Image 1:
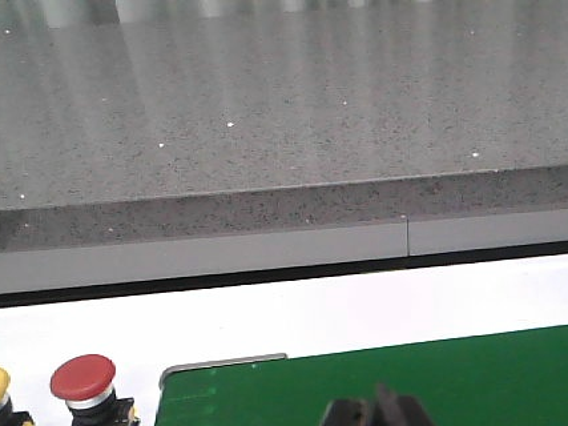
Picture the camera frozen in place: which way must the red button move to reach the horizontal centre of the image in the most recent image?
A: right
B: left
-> A
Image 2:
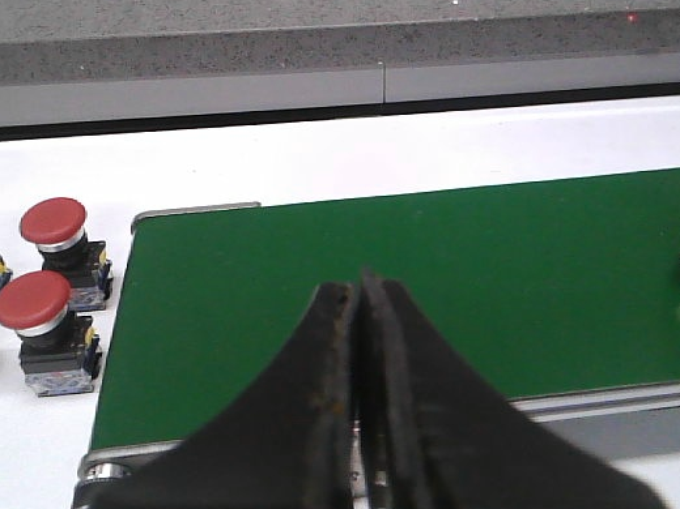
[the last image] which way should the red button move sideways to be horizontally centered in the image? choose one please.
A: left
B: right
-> B
